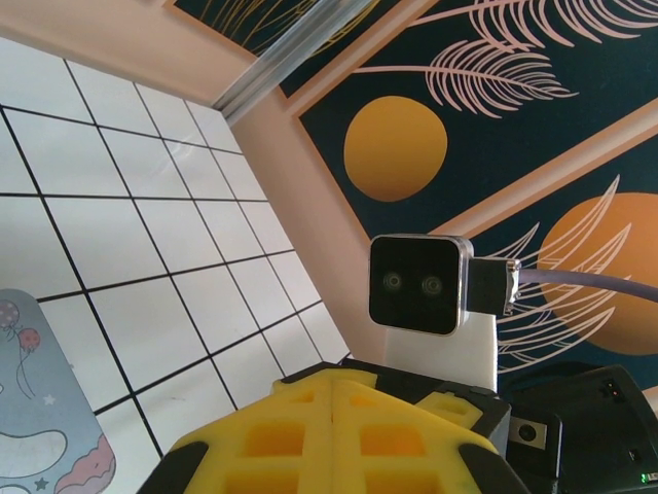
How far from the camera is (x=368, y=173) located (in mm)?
714

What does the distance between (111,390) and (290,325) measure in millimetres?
285

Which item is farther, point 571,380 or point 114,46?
point 114,46

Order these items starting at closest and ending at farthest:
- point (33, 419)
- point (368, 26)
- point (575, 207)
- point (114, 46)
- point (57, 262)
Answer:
point (33, 419)
point (57, 262)
point (114, 46)
point (575, 207)
point (368, 26)

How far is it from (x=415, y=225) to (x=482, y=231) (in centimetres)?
10.7

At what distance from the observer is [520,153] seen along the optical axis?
0.615m

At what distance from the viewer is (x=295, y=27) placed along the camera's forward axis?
0.705 m

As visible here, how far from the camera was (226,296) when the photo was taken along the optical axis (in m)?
0.506

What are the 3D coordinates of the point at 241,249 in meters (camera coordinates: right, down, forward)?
(-0.123, 0.000, 0.585)

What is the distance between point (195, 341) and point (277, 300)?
0.178 meters

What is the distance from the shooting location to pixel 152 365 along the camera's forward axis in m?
0.373

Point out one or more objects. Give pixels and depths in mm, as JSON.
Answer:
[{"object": "tin", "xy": [31, 411], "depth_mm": 215}]

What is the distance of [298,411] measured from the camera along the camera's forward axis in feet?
0.246

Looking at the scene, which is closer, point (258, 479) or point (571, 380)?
point (258, 479)

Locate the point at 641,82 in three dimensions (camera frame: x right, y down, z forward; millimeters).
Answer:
(426, -226, 547)

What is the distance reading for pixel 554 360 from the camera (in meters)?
0.620

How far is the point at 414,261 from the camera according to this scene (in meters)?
0.171

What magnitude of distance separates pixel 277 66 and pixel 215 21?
0.514ft
